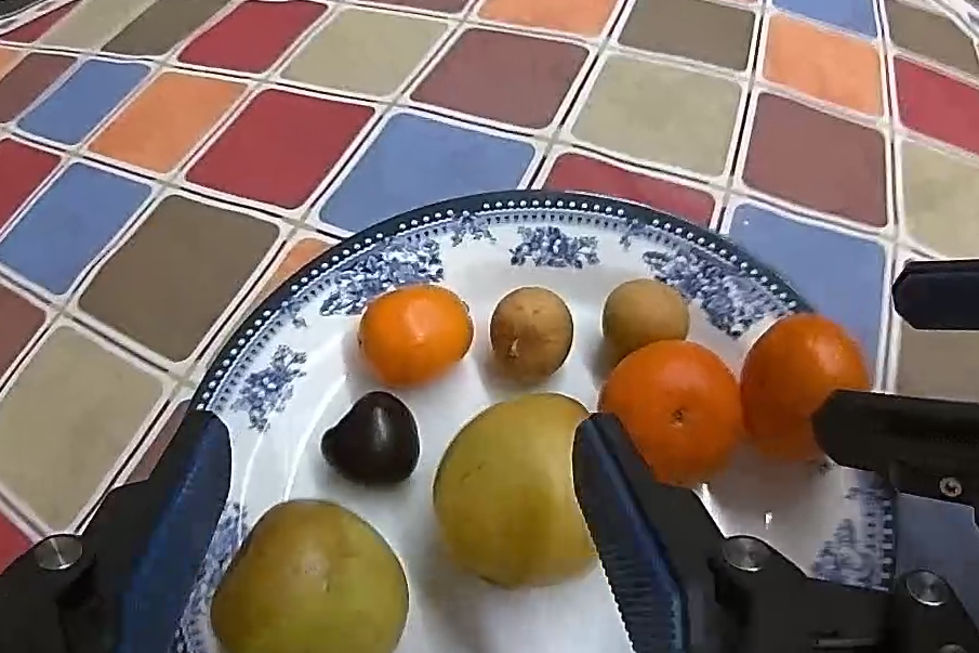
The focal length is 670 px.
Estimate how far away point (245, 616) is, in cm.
13.0
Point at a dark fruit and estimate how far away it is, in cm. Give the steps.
Pixel: (375, 444)
Opposite edges: (346, 475), (409, 411)
Span in the image = sqrt((409 - 346)^2 + (475 - 411)^2) = 90 px
Real span: about 2.5 cm
Distance = focal length * real span / span in the image = 670 * 2.5 / 90 = 18.6 cm
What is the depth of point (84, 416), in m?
0.22
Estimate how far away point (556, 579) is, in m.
0.14
